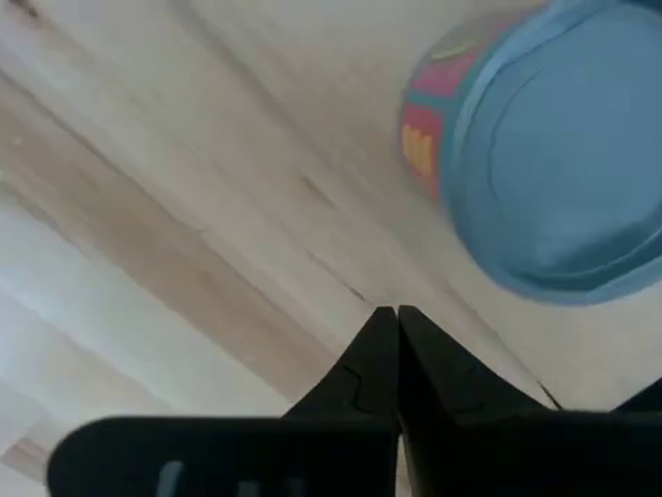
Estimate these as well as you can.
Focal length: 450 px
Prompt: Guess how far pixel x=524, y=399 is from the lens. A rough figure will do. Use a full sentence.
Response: Measured from the camera, pixel x=524, y=399 is 6 cm away.

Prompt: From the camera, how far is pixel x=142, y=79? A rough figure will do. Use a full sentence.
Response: The estimated depth of pixel x=142, y=79 from the camera is 18 cm.

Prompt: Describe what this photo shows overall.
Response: A round container with a blue top and a pink, red and teal label is at the upper right, partly cut off by the edge of the photo. It is on a pale wooden surface with visible grain and seams. Black gripper parts come in from the bottom, and the picture is somewhat blurry.

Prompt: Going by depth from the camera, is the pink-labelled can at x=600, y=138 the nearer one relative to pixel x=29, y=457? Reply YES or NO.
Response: YES

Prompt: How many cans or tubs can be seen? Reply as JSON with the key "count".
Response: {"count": 1}

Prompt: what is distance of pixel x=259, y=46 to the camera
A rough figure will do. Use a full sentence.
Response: The camera sees pixel x=259, y=46 at a depth of 17 cm.

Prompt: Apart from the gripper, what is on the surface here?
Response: A round, blue-topped container

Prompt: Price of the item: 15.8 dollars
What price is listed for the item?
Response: The listed price is 15.8 dollars.

